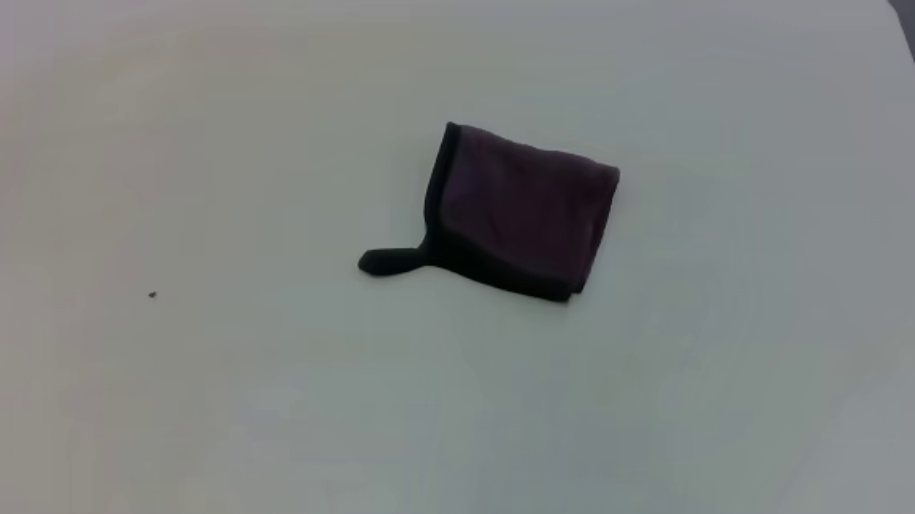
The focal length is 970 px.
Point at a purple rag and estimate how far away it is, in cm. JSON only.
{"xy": [521, 207], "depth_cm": 60.8}
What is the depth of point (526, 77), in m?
0.70
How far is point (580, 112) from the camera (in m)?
0.68
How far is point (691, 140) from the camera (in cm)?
67.6
